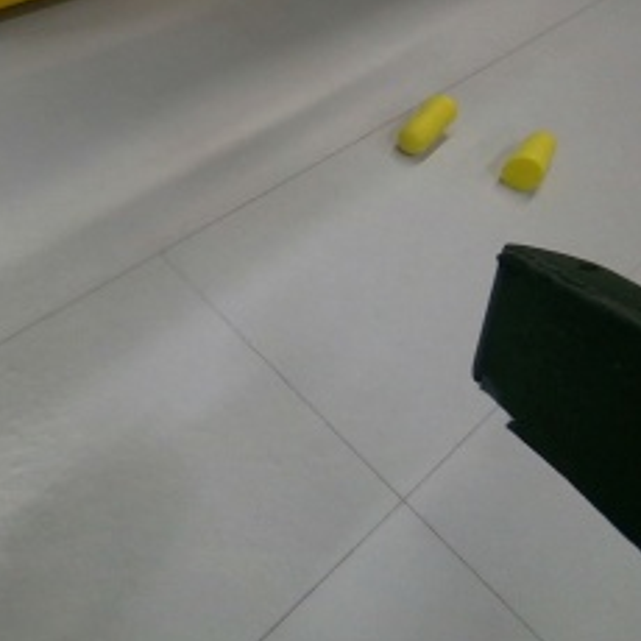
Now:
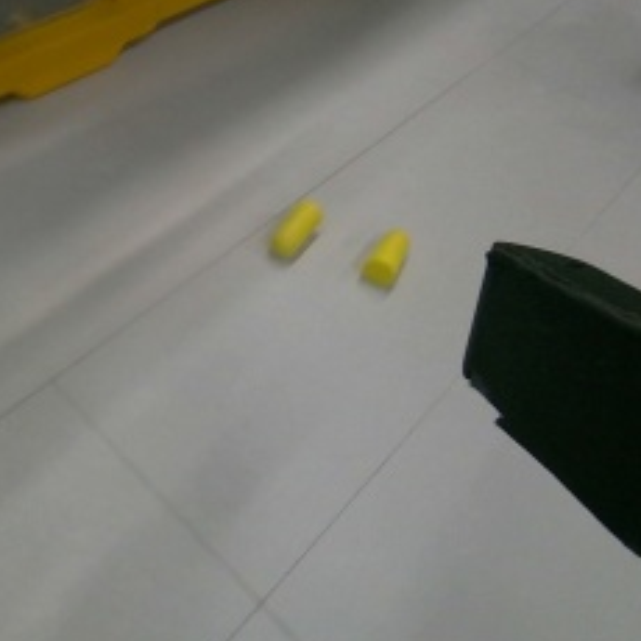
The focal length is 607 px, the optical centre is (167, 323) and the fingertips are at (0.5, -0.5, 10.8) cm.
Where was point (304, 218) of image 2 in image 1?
[436, 116]
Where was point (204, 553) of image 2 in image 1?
[338, 442]
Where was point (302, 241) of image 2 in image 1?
[432, 139]
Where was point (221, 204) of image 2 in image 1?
[341, 98]
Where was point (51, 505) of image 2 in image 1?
[162, 378]
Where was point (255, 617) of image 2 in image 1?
[398, 510]
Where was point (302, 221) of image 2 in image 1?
[433, 119]
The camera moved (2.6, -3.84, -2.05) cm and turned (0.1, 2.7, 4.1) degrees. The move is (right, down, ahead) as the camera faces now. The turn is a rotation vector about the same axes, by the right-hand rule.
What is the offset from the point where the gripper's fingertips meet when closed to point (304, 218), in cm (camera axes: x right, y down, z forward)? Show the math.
Same point in image 1: (436, 116)
Lens distortion: small
With the camera's turn undone = (436, 116) rotated by (-0.1, -2.7, -4.1) degrees = (387, 104)
Disparity in y = 104 - 218 = -114 px
Pixels from centre = 104 - 323 = -219 px
Depth = (focal length · move down - pixels from centre · move ahead) / disparity = (607 · (-3.84) - (-219) · (-2.05)) / (-114) = (-2330.88 - 448.95) / (-114) = -2779.83 / (-114) = 24.4 cm
Right of the camera = (x - centre x) · depth / focal length = (304 - 167) · 24.4 / 607 = 5.5 cm
Down from the camera = (y - centre y) · depth / focal length = (218 - 323) · 24.4 / 607 = -4.2 cm
Offset = (right, down, depth) - fingertips = (5.5, -4.2, 24.4) - (0.5, -0.5, 10.8) = (5.0, -3.7, 13.6) cm
Between the fingers? no
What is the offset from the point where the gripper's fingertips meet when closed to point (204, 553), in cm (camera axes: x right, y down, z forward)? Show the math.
Same point in image 1: (338, 442)
Lens distortion: small
With the camera's turn undone = (338, 442) rotated by (-0.1, -2.7, -4.1) degrees = (316, 430)
Disparity in y = 430 - 553 = -123 px
Pixels from centre = 430 - 323 = 107 px
Depth = (focal length · move down - pixels from centre · move ahead) / disparity = (607 · (-3.84) - 107 · (-2.05)) / (-123) = (-2330.88 - (-219.35)) / (-123) = -2111.53 / (-123) = 17.2 cm
Right of the camera = (x - centre x) · depth / focal length = (204 - 167) · 17.2 / 607 = 1.0 cm
Down from the camera = (y - centre y) · depth / focal length = (553 - 323) · 17.2 / 607 = 6.5 cm
Offset = (right, down, depth) - fingertips = (1.0, 6.5, 17.2) - (0.5, -0.5, 10.8) = (0.5, 7.0, 6.4) cm
Between the fingers? no
